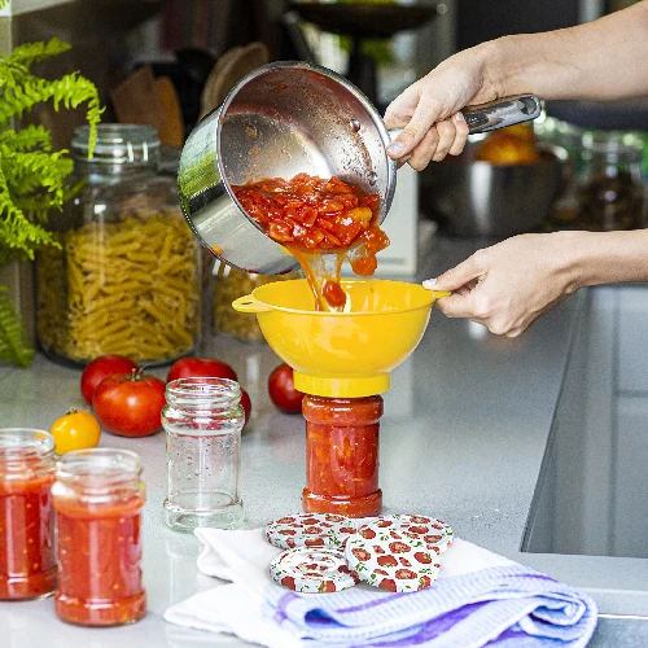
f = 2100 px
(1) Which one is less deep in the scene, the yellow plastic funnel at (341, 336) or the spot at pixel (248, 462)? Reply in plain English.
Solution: Comparing the yellow plastic funnel at (341, 336) and the spot at pixel (248, 462), the smaller distance from the camera belongs to the yellow plastic funnel at (341, 336).
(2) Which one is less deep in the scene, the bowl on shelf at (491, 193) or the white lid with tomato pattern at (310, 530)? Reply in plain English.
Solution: Comparing the bowl on shelf at (491, 193) and the white lid with tomato pattern at (310, 530), the smaller distance from the camera belongs to the white lid with tomato pattern.
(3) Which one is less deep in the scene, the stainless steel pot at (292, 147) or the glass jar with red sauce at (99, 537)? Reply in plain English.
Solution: Comparing the stainless steel pot at (292, 147) and the glass jar with red sauce at (99, 537), the smaller distance from the camera belongs to the glass jar with red sauce.
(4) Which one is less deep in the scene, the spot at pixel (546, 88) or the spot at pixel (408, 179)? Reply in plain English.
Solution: Comparing the spot at pixel (546, 88) and the spot at pixel (408, 179), the smaller distance from the camera belongs to the spot at pixel (546, 88).
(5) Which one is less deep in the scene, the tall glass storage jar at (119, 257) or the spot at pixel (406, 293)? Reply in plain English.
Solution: Comparing the tall glass storage jar at (119, 257) and the spot at pixel (406, 293), the smaller distance from the camera belongs to the spot at pixel (406, 293).
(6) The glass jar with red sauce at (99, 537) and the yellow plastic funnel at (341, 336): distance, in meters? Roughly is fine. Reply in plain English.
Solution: The distance from the glass jar with red sauce at (99, 537) to the yellow plastic funnel at (341, 336) is 0.3 metres.
